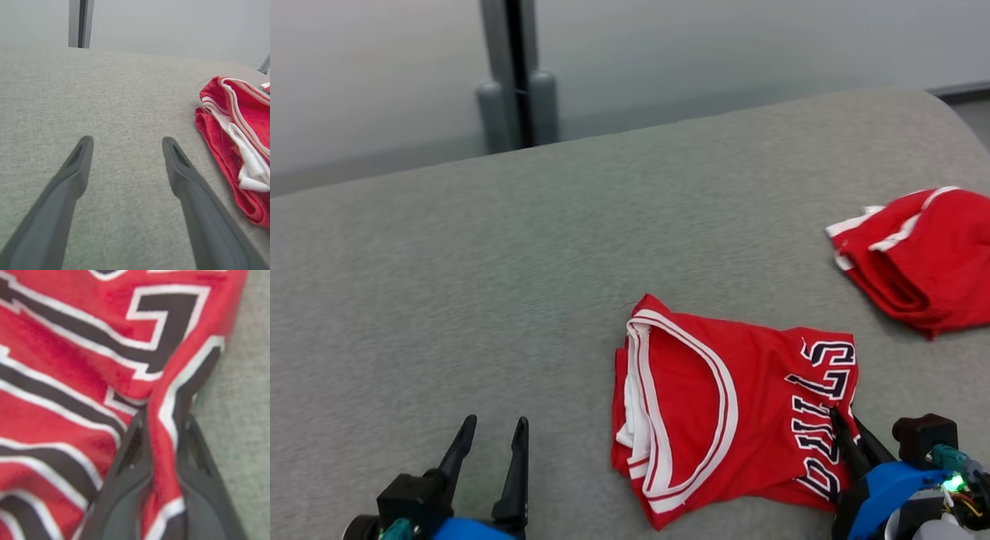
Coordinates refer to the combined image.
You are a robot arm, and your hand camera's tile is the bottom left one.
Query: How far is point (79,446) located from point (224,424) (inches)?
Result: 1.5 in
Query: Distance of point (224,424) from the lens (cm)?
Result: 9.7 cm
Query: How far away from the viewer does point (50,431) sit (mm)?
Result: 94 mm
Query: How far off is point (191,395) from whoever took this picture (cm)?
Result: 9.4 cm
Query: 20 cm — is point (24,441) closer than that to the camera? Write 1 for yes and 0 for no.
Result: 1
